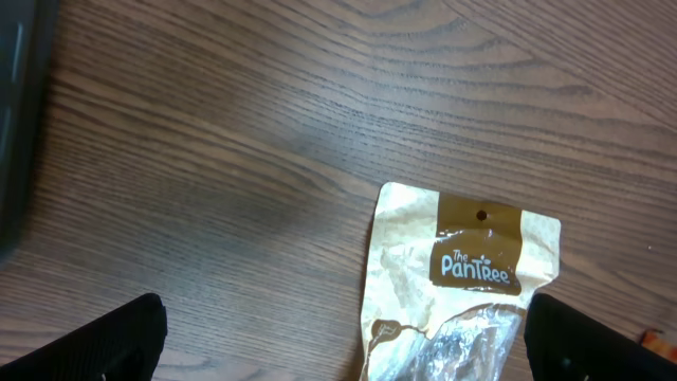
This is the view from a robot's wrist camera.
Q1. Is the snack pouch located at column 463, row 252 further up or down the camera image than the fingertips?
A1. up

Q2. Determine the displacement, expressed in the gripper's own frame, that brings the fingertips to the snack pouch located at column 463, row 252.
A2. right by 9.4 cm; down by 8.2 cm; forward by 14.0 cm

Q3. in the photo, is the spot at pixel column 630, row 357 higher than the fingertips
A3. no

